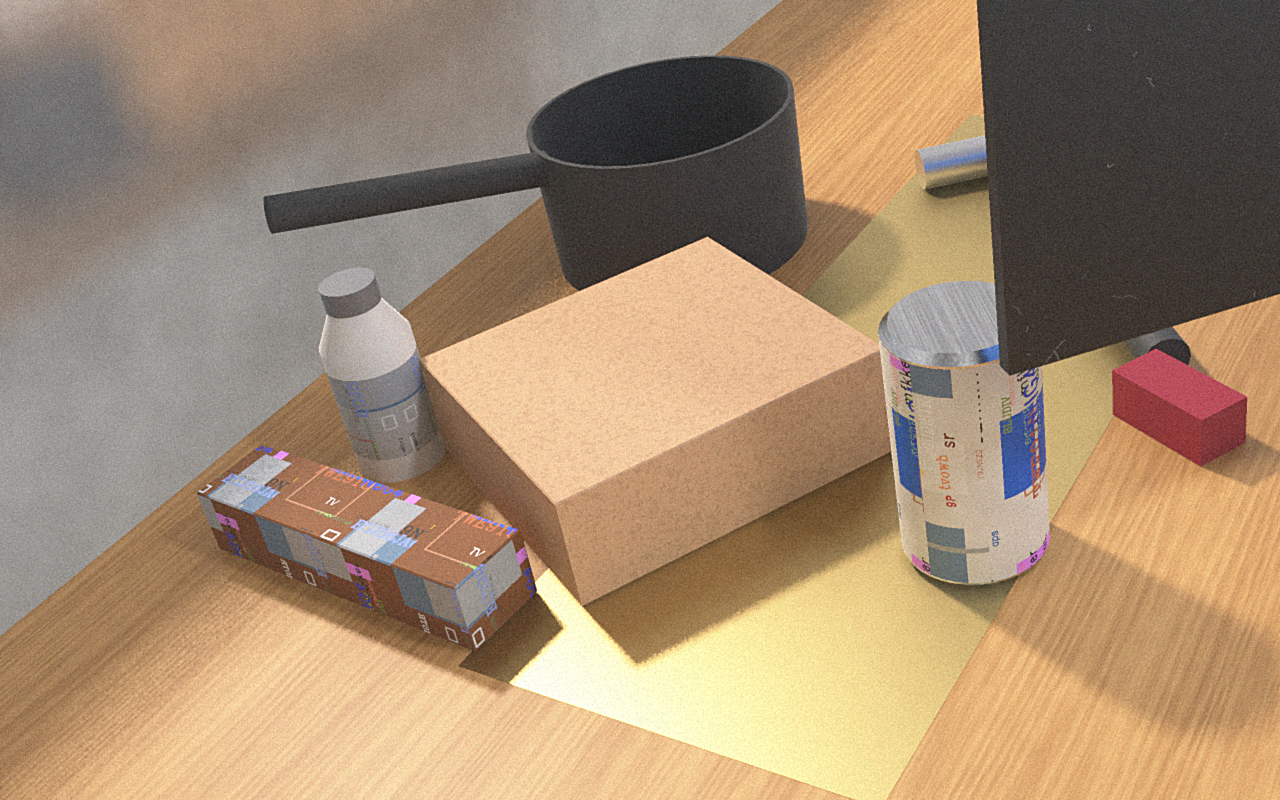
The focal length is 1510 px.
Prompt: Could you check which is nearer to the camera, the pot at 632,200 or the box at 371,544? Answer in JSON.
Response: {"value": "box"}

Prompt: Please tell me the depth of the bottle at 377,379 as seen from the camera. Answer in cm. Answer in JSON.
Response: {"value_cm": 78.9}

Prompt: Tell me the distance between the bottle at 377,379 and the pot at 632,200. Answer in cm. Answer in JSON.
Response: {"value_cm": 20.0}

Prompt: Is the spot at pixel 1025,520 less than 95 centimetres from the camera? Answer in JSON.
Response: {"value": true}

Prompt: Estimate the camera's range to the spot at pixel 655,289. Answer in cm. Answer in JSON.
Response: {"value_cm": 82.3}

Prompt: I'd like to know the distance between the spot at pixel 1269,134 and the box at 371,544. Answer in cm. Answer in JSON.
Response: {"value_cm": 42.4}

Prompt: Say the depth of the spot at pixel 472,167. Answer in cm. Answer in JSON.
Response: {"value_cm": 90.6}

